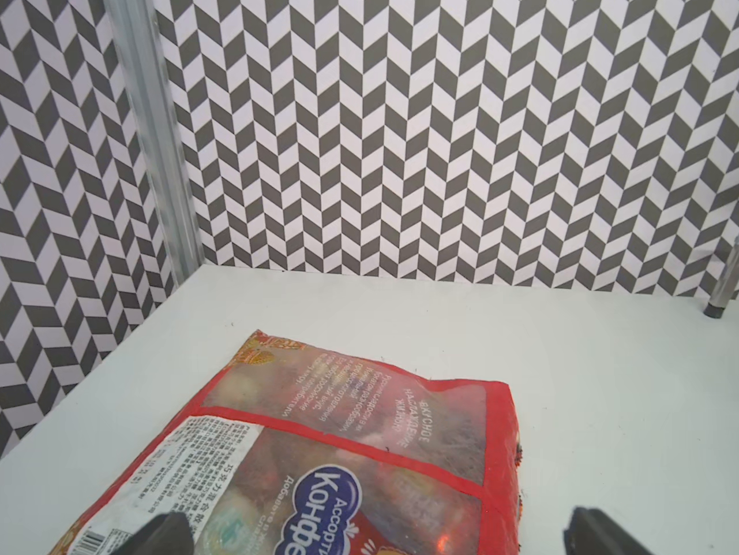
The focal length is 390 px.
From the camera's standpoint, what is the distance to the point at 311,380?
0.279 meters

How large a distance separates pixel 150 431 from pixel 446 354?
265mm

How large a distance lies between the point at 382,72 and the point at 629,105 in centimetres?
26.2

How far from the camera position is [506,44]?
0.420 m

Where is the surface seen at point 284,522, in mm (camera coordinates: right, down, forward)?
(-43, 115, 185)

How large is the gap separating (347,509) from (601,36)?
18.44 inches

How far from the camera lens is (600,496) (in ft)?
0.811

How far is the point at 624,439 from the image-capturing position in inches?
11.34

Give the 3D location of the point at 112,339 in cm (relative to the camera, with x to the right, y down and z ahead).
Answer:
(-29.7, 6.9, 42.9)

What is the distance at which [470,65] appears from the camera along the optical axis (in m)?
0.429

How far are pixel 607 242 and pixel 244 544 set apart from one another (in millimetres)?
499

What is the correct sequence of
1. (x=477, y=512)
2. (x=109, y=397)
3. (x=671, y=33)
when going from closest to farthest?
(x=477, y=512), (x=109, y=397), (x=671, y=33)

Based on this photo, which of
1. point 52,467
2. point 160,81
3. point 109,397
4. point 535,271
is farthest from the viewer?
point 535,271

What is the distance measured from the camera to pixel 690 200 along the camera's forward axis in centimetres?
46.7

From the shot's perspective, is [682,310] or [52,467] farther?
[682,310]

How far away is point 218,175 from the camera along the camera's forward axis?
500 millimetres

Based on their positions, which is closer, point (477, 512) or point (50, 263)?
point (477, 512)

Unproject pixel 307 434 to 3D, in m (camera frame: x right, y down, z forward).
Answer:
(-0.038, 0.091, 0.231)

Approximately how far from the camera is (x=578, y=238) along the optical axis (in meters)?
0.492

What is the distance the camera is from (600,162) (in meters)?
0.459

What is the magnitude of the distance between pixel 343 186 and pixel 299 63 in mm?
133

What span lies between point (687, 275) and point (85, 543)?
639mm

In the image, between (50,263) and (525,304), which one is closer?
(50,263)
